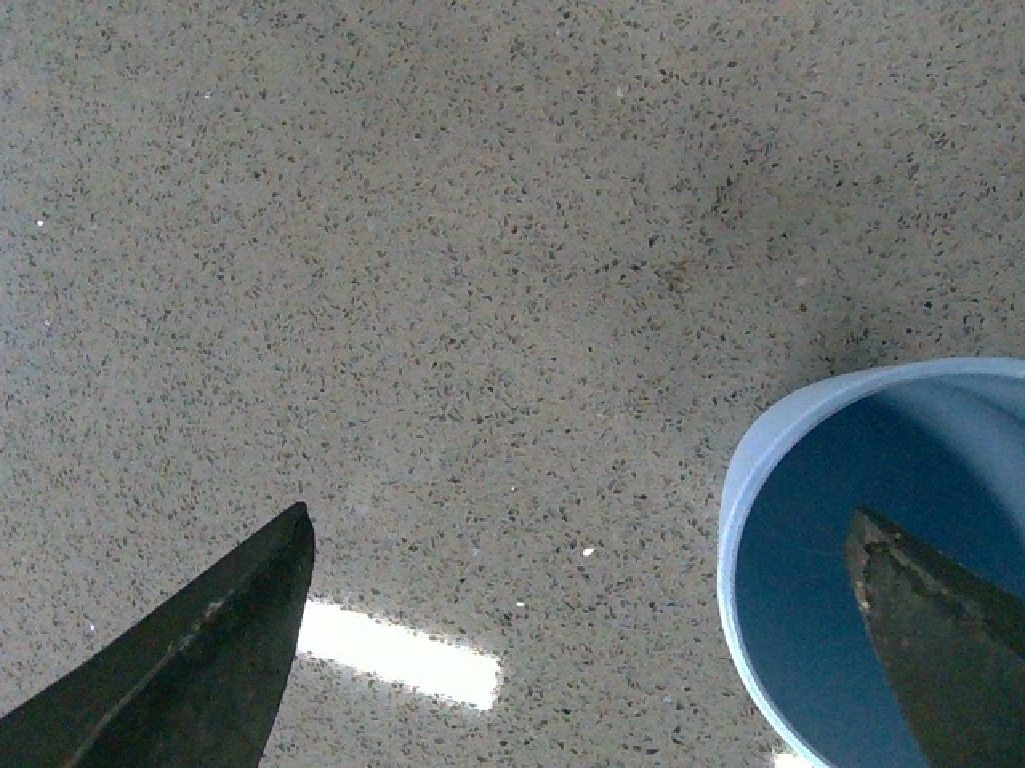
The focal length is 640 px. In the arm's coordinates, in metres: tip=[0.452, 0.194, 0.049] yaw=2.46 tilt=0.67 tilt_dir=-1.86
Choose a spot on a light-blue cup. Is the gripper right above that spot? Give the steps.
Light-blue cup: at (920, 440)
Where the gripper would land: (635, 489)
Error right in the image ≈ 0.086 m
Error up in the image ≈ 0.018 m
Image right, in the arm's axes = (cos(yaw), sin(yaw)) = (cos(2.46), sin(2.46)) = (-0.777, 0.630)
Image up, in the arm's axes = (-sin(yaw), cos(yaw)) = (-0.630, -0.777)
Move = error right · image right + error up · image up = 0.086 · (-0.777, 0.630) + 0.018 · (-0.630, -0.777) = (-0.078, 0.040) m
Goal = tip + move = (0.452, 0.194) + (-0.078, 0.040) = (0.374, 0.234) m
Distance to move = √((-0.078)² + 0.040²) = 0.088 m
Lined up (within 0.02 m)? 0.088 ≥ 0.02, so no
